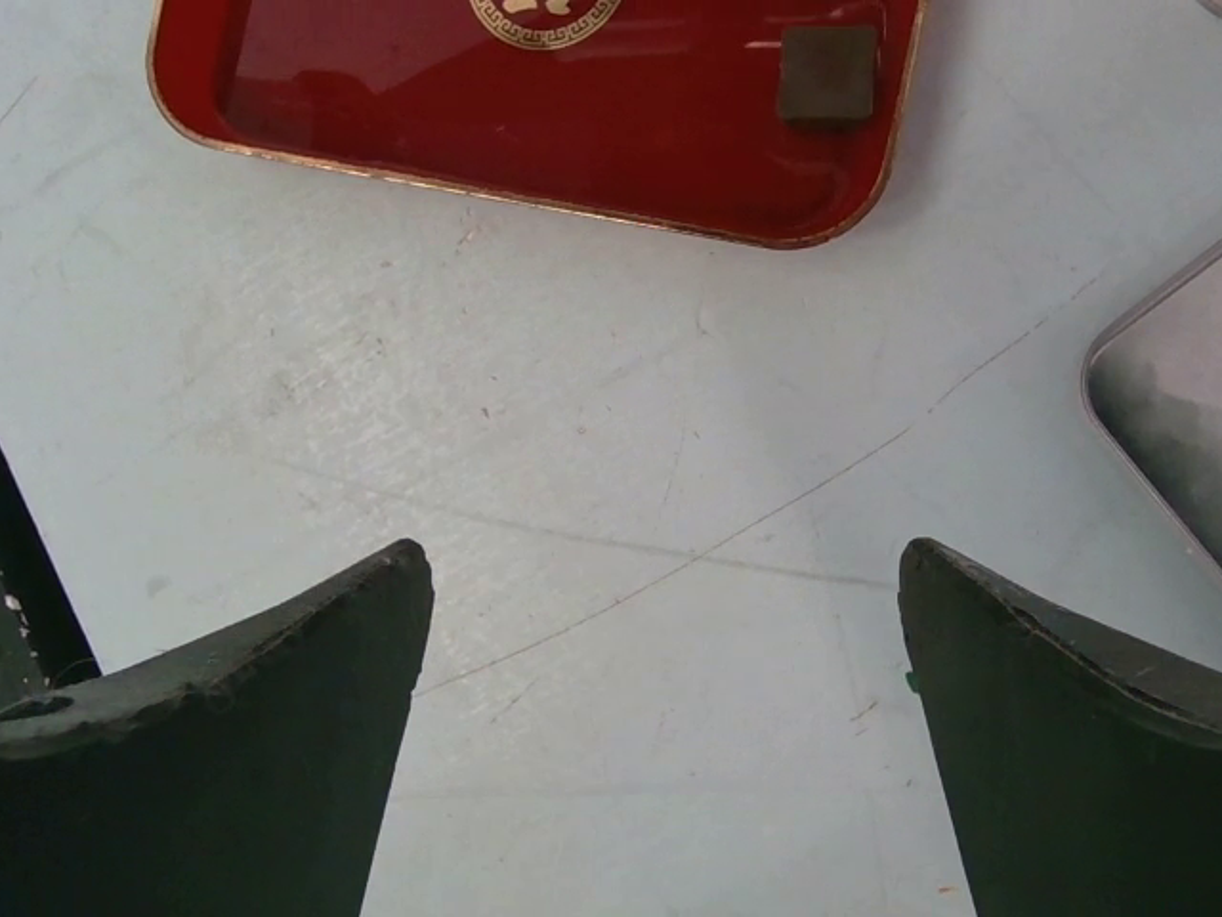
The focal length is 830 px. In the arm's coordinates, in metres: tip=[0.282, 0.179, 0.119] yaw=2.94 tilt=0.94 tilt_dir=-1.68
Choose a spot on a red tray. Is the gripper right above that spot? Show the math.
Red tray: at (587, 106)
Spot straight below the gripper: (710, 533)
Offset right in the image ≈ -0.038 m
Offset up in the image ≈ 0.138 m
Image right, in the arm's axes = (cos(yaw), sin(yaw)) = (cos(2.94), sin(2.94)) = (-0.980, 0.200)
Image up, in the arm's axes = (-sin(yaw), cos(yaw)) = (-0.200, -0.980)
Move = offset right × image right + offset up × image up = -0.038 × (-0.980, 0.200) + 0.138 × (-0.200, -0.980) = (0.010, -0.143) m
Target = tip + move = (0.282, 0.179) + (0.010, -0.143) = (0.292, 0.036) m
Length of the move = √(0.010² + (-0.143)²) = 0.143 m
Lined up (within 0.02 m)? 0.143 ≥ 0.02, so no
